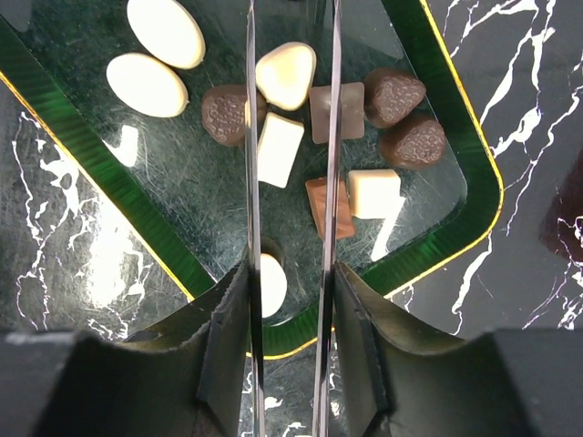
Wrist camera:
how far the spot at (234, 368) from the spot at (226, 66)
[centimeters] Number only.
14.8
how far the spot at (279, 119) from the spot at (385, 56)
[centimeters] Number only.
6.8
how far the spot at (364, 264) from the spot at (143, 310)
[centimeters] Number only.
14.3
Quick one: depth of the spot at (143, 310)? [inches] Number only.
8.8
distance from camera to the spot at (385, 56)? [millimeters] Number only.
190
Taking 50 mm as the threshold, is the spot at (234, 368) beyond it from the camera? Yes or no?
Yes
